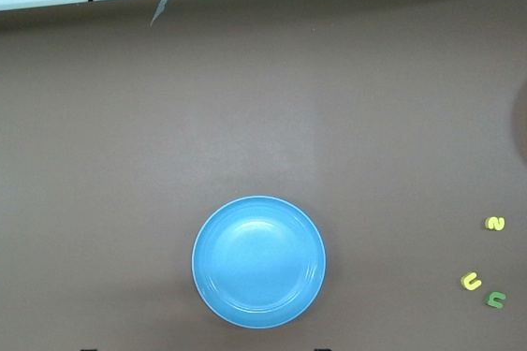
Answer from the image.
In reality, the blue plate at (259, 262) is 19.6cm wide.
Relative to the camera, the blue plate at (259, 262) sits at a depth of 55.3cm.
